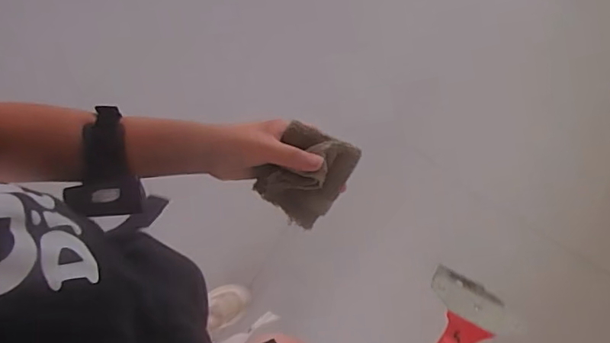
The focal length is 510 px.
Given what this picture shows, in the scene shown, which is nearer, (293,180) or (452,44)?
(293,180)

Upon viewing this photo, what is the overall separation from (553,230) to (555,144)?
28.5 centimetres

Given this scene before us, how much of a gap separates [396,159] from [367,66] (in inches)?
14.96

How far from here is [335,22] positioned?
1763 mm

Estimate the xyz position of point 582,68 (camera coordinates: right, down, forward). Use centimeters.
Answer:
(89.5, -33.1, 163.6)

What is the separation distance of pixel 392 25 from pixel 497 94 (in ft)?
1.427

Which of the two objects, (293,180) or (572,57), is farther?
(572,57)

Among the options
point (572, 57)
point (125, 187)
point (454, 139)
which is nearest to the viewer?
point (125, 187)

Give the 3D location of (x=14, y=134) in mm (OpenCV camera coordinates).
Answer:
(-264, -34, 461)

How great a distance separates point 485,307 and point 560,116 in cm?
137.7

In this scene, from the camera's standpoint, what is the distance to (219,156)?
19.97 inches

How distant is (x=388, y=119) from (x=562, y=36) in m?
0.615

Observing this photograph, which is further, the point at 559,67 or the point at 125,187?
the point at 559,67

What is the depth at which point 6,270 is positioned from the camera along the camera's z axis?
0.257m

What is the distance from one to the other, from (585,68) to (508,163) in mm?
380

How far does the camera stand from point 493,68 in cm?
170.9

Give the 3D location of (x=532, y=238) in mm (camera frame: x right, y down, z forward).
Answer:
(776, 230, 1727)

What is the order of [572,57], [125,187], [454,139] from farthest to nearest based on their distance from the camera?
[454,139], [572,57], [125,187]

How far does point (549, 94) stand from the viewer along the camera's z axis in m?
1.684

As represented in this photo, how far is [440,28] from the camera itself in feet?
5.530

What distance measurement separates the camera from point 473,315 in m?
0.494

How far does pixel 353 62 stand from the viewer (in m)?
1.770

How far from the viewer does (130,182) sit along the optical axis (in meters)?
0.486
